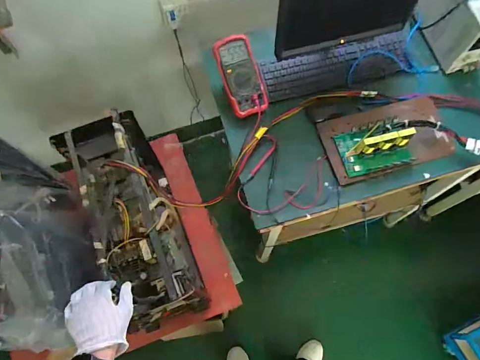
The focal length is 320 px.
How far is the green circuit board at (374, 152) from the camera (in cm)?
81.2
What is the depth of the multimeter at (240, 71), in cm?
84.1
